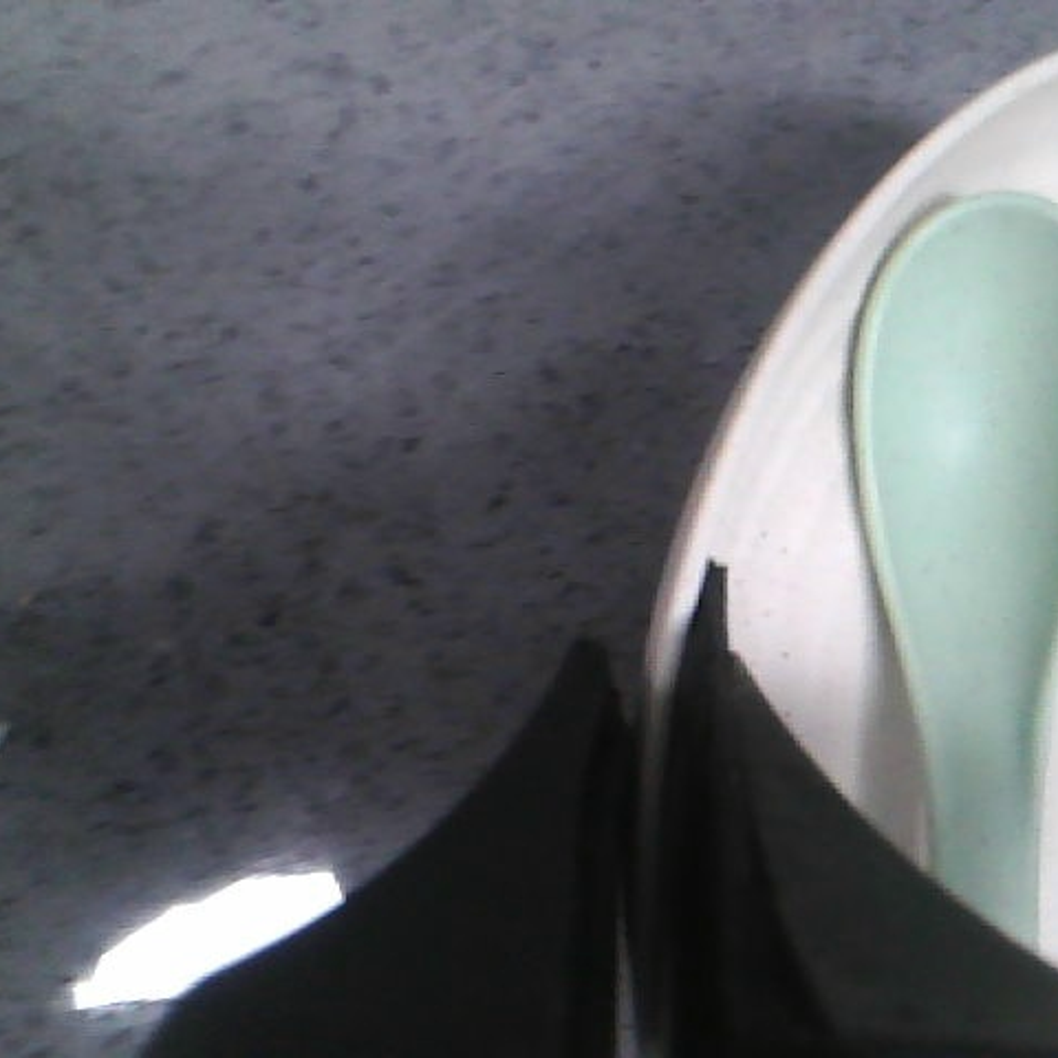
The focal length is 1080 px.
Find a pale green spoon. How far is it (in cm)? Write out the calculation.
Pixel: (988, 320)
Edges: (930, 821), (1008, 193)
Size in the image = √((1008 − 930)² + (821 − 193)²) = 633 px
True size ≈ 10.1 cm
Distance from the camera = focal length × true size / size in the image = 1080 × 10.1 / 633 = 17.2 cm
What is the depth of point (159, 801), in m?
0.182
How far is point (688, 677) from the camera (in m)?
0.117
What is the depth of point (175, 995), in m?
0.180
